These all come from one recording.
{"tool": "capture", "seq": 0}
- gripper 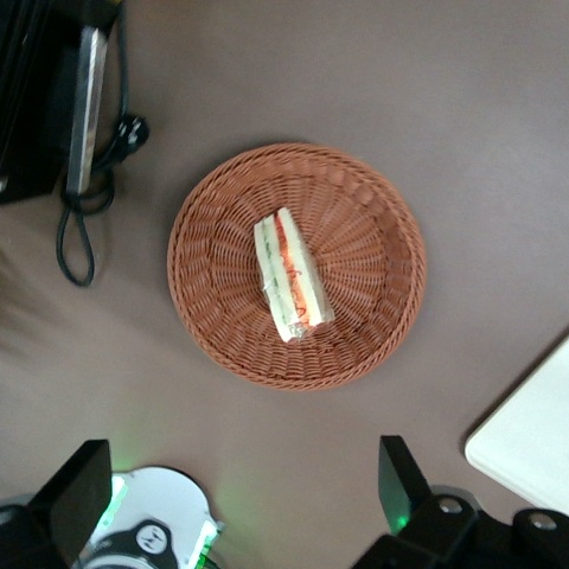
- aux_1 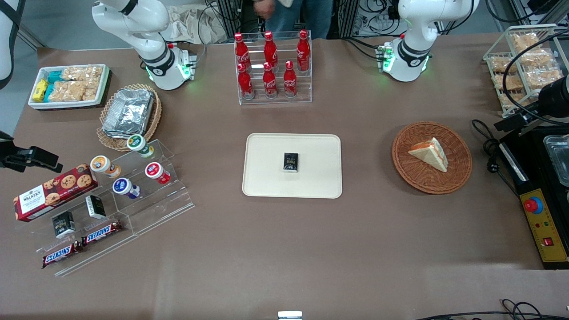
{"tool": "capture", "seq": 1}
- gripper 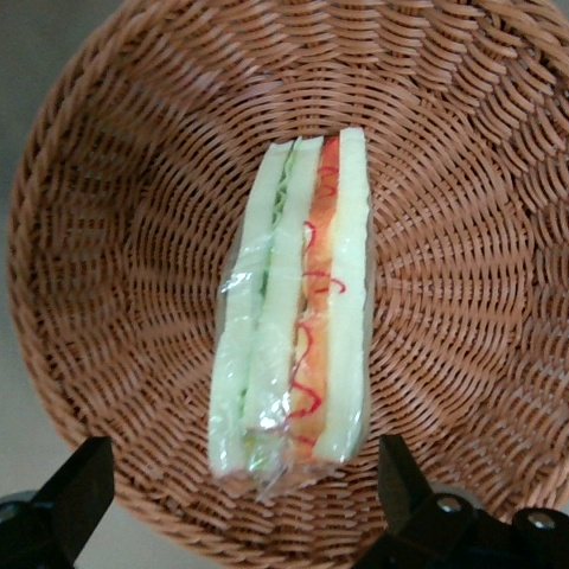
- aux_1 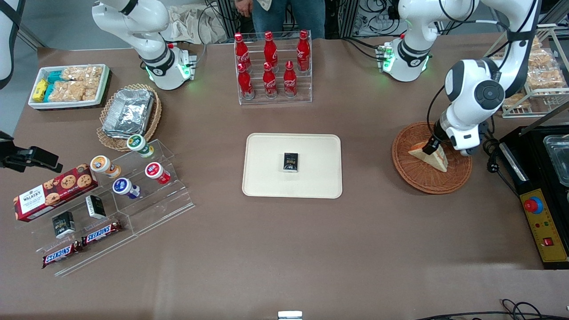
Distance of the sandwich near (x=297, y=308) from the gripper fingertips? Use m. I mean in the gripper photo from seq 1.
0.047 metres.
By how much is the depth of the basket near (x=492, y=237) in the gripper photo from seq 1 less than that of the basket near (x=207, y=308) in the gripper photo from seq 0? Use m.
0.346 metres.
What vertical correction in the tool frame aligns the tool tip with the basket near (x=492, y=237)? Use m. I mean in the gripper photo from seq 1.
Up 0.067 metres.
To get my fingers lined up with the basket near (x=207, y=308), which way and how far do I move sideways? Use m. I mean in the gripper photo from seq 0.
Left 0.107 metres.
